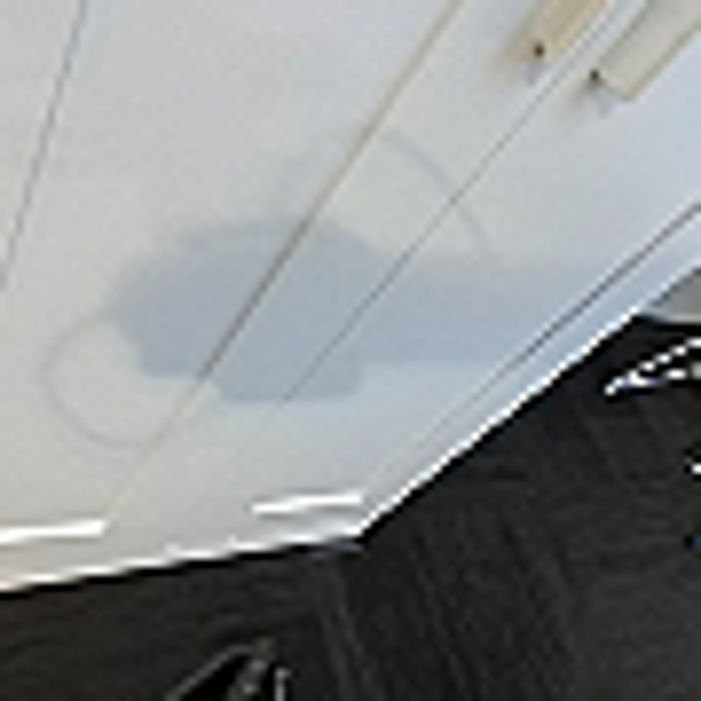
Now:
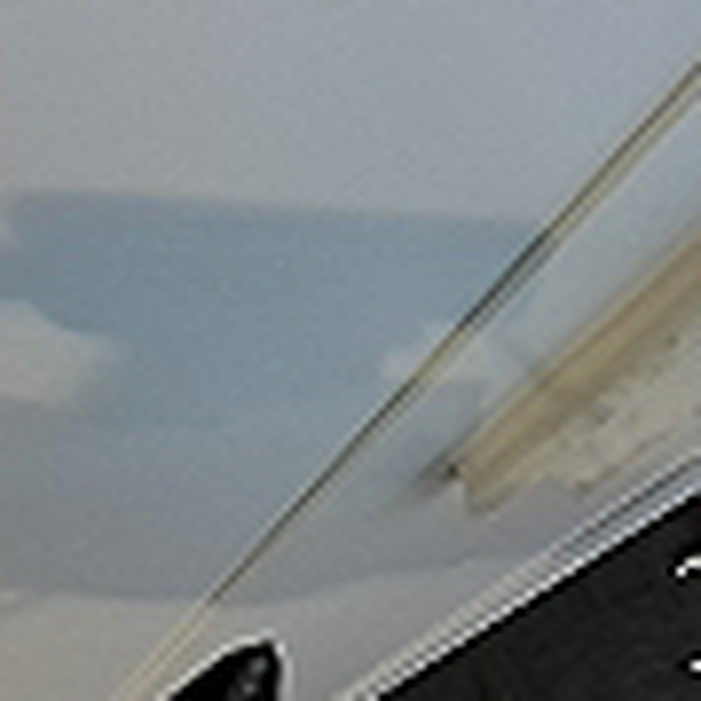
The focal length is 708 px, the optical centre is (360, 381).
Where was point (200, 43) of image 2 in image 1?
out of view
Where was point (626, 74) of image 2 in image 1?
out of view
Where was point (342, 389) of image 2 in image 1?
out of view
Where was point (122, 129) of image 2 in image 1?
out of view
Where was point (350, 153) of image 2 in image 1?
out of view
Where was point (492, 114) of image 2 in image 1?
out of view
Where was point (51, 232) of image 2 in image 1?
out of view
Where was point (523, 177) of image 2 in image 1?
out of view
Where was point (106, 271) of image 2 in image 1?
out of view
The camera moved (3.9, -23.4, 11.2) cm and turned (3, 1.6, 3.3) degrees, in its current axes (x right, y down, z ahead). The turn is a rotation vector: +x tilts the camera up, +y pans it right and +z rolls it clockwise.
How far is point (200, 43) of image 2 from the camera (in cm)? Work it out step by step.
Same point in image 1: out of view, so can't triangulate
Depth ≈ 12.9 cm
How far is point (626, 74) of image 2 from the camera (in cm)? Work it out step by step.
Same point in image 1: out of view, so can't triangulate
Depth ≈ 18.0 cm
